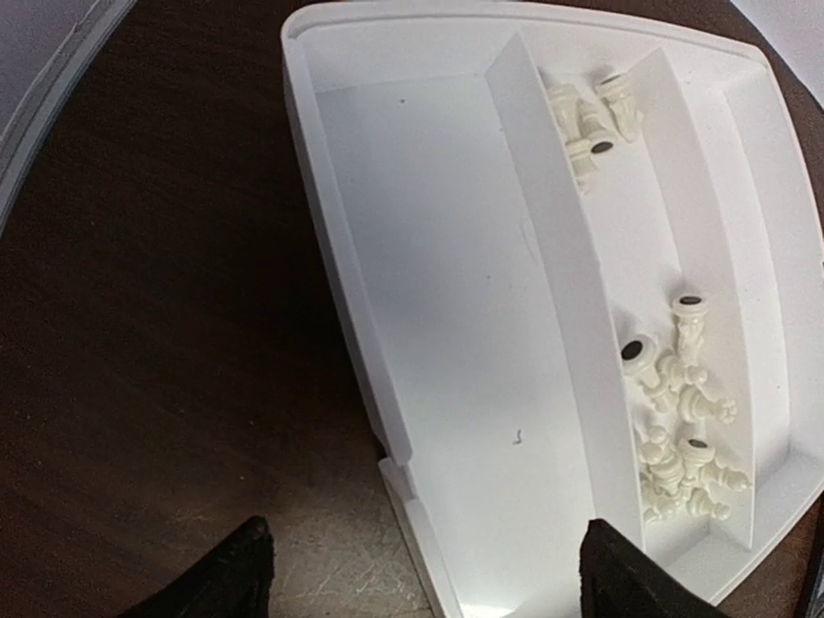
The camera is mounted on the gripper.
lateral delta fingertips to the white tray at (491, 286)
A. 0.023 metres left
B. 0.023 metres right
B.

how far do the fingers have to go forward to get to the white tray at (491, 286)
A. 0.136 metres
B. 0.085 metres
B.

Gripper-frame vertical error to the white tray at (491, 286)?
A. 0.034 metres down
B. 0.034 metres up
B.

